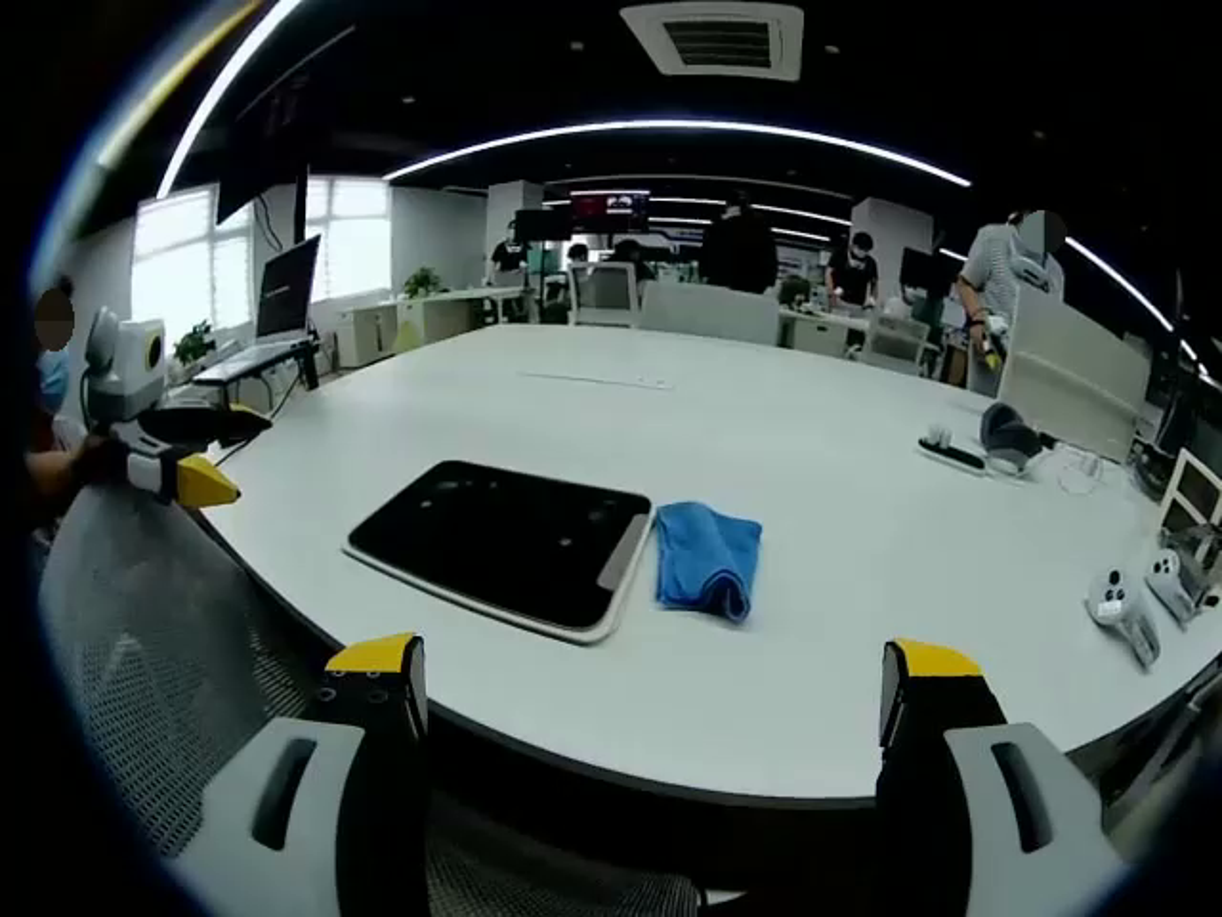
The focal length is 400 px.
depth to the blue cleaning cloth (cm) = 25.2
the blue cleaning cloth real width (cm) = 6.6
